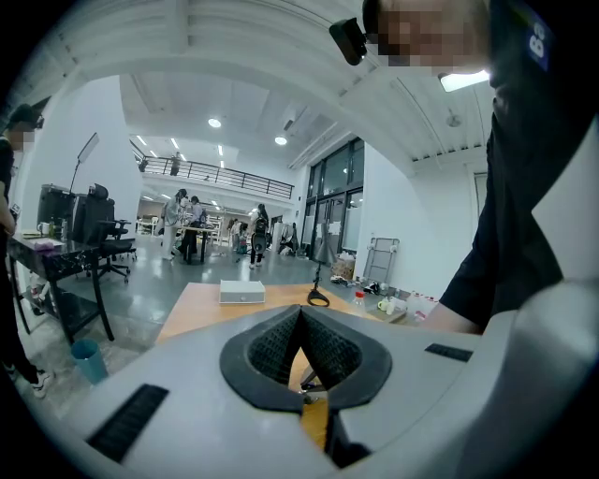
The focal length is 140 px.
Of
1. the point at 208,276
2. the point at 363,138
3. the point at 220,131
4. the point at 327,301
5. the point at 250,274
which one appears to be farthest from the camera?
the point at 220,131

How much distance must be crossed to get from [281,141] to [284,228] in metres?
3.585

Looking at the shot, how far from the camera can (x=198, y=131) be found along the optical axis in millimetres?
3574

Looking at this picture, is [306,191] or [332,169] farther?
[306,191]

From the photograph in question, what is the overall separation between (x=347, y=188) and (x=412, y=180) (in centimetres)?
191.7

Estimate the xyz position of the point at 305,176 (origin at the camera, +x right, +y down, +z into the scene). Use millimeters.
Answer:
(249, -2598, 5688)

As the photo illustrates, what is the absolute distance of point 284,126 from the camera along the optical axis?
3954 mm

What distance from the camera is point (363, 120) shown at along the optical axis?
145.5 cm

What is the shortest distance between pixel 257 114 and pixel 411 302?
6229 millimetres

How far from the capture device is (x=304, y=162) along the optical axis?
539.9cm

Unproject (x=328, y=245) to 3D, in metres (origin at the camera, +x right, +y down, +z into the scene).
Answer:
(0.178, 0.051, 0.875)

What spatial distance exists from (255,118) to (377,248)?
17.262 feet

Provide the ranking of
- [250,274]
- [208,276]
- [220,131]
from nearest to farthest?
1. [208,276]
2. [250,274]
3. [220,131]

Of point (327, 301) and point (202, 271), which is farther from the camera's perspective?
point (202, 271)

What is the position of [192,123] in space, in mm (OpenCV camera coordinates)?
(-3465, -3710, 3125)

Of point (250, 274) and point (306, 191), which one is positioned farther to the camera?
point (306, 191)

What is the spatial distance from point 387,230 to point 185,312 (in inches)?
128.86

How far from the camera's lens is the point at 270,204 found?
5798 millimetres

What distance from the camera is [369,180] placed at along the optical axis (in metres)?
3.182

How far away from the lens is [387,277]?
8.238ft

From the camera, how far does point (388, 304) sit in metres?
1.899

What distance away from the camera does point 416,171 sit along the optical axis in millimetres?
2156

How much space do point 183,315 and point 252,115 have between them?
17.527ft
